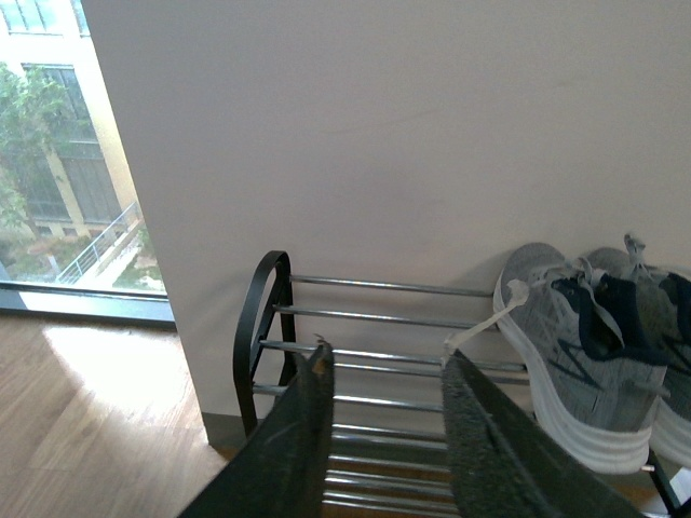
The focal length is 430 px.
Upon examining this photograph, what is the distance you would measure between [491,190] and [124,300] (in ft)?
4.02

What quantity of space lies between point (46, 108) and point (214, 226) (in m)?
0.72

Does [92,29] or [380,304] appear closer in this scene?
[92,29]

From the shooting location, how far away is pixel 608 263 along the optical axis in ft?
1.51

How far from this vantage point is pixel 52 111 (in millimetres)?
963

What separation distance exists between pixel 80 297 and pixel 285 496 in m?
1.53

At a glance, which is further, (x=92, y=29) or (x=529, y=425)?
(x=92, y=29)

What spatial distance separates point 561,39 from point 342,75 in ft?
0.67

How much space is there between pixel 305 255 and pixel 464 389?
1.565ft

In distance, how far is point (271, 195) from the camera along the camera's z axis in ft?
1.68

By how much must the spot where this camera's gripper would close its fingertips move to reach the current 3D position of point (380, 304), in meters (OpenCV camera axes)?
(0.038, 0.032, 0.478)

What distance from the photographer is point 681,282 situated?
14.79 inches

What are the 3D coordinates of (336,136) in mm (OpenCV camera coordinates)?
(-10, -139, 463)

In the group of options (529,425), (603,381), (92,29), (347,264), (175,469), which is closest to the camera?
(529,425)

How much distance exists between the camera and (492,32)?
392mm

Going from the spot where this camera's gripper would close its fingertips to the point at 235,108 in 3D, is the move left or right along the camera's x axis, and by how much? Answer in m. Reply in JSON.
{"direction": "left", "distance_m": 0.125}

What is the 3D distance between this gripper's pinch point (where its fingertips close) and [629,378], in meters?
0.26

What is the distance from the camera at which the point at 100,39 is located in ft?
1.39

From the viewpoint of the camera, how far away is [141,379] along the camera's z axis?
1.12 meters

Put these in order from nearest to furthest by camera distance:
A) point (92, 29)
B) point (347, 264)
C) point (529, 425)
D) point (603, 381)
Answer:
1. point (529, 425)
2. point (603, 381)
3. point (92, 29)
4. point (347, 264)

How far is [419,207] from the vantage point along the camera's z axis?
49.7cm

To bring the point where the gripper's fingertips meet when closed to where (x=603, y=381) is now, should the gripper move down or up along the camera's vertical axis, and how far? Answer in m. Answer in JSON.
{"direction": "down", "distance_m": 0.061}

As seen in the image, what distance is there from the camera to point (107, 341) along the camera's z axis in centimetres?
123.9

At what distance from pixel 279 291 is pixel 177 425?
66.4 cm

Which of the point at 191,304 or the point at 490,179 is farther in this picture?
the point at 191,304

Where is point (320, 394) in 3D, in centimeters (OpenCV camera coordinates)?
(-0.5, 2.4, 8.0)

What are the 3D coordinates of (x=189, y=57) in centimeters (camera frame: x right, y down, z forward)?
(-15.7, -20.9, 43.0)
